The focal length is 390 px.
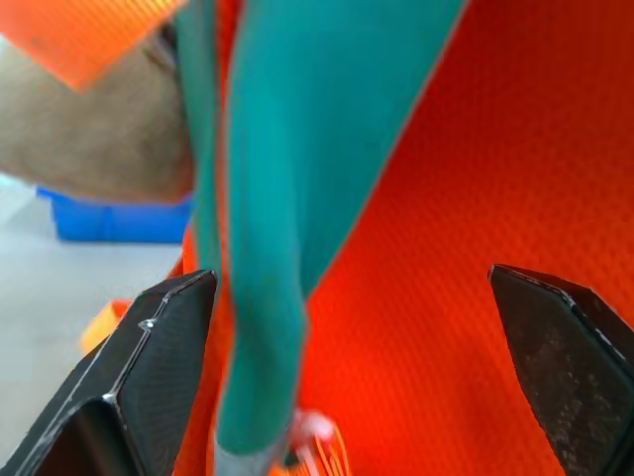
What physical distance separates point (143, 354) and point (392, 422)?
0.329 feet

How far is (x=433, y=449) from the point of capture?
127 mm

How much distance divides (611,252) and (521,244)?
0.067ft

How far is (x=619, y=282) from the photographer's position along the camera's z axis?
3.82 inches

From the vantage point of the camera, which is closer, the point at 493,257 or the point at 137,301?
the point at 137,301

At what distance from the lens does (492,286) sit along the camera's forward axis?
9.6 cm

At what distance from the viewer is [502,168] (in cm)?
10.6

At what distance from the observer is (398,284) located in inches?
5.14

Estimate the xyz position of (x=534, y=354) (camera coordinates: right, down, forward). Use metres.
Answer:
(0.046, 0.024, 0.080)

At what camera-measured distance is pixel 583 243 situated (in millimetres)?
101

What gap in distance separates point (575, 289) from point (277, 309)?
0.061 m

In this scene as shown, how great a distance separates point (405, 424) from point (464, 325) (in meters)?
0.041

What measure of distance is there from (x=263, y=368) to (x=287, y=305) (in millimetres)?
17

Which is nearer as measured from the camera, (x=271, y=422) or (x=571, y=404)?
(x=571, y=404)

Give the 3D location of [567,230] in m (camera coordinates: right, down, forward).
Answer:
(0.069, -0.002, 0.104)

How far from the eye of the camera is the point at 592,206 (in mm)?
100

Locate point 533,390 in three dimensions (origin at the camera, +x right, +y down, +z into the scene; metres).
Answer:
(0.047, 0.032, 0.082)

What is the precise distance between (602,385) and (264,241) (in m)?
0.067

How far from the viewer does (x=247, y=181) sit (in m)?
0.084

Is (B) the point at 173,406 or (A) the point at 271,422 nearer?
(B) the point at 173,406

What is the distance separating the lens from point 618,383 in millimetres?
62
